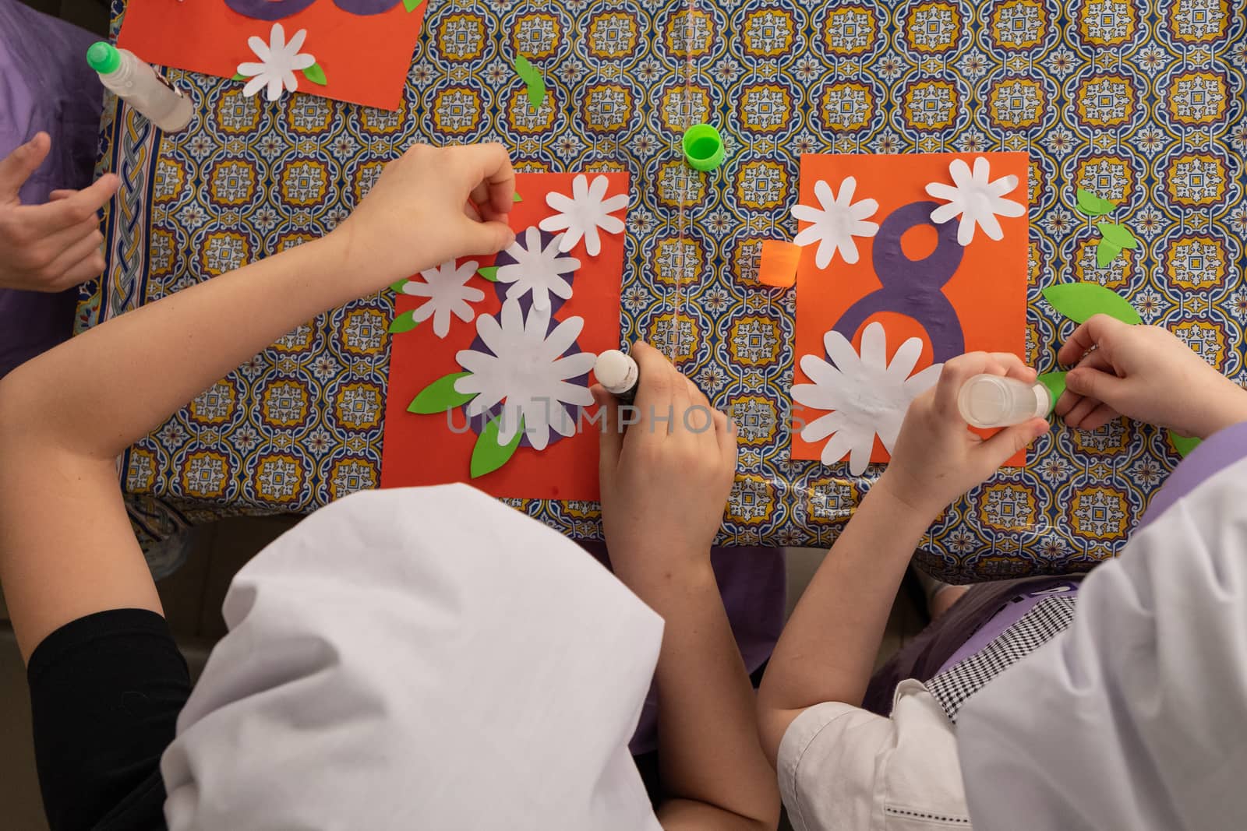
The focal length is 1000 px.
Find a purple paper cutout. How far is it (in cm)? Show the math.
Pixel: (913, 282)
Edge pixels: (909, 205), (934, 361)
Size in pixels = √((934 - 909)² + (361 - 205)²) = 158 px
True size ≈ 10.0 cm
Depth = focal length · true size / size in pixels = 1000 · 10.0 / 158 = 63.3 cm
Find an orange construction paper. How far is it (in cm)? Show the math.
Pixel: (436, 360)
Edge pixels: (442, 482), (614, 174)
Size in pixels = √((614 - 442)² + (482 - 174)²) = 353 px
True size ≈ 23.3 cm
Depth = focal length · true size / size in pixels = 1000 · 23.3 / 353 = 66.0 cm
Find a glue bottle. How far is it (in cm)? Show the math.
Pixel: (140, 86)
Edge pixels: (90, 47), (187, 124)
Size in pixels = √((187 - 90)² + (124 - 47)²) = 124 px
True size ≈ 8.2 cm
Depth = focal length · true size / size in pixels = 1000 · 8.2 / 124 = 66.1 cm
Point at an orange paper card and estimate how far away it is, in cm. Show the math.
Pixel: (511, 350)
Edge pixels: (444, 482), (594, 174)
Size in pixels = √((594 - 444)² + (482 - 174)²) = 343 px
True size ≈ 22.6 cm
Depth = focal length · true size / size in pixels = 1000 · 22.6 / 343 = 65.9 cm
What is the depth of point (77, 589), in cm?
55.7
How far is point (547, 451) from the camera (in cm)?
65.1
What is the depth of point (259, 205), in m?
0.69
